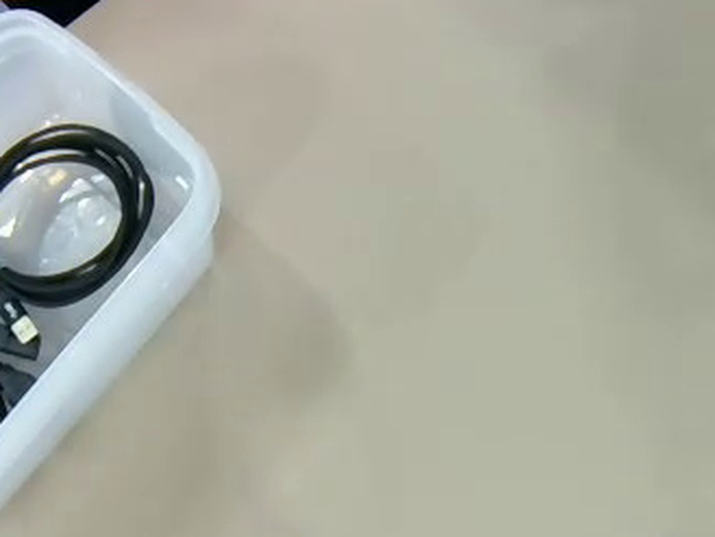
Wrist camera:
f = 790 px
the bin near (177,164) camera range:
43 cm
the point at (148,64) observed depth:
56 cm
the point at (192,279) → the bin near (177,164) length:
8 cm
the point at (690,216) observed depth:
52 cm
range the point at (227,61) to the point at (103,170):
13 cm
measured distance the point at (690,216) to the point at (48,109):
45 cm
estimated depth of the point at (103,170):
50 cm
